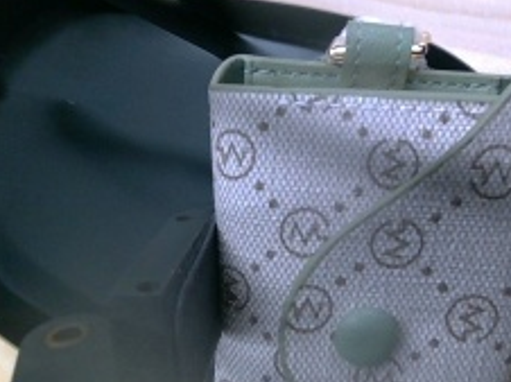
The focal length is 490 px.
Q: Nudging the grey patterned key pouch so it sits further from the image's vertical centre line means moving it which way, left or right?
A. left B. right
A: B
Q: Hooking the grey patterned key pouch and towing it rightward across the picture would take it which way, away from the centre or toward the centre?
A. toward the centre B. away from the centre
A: B
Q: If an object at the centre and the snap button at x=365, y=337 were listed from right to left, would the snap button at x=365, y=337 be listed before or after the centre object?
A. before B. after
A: A
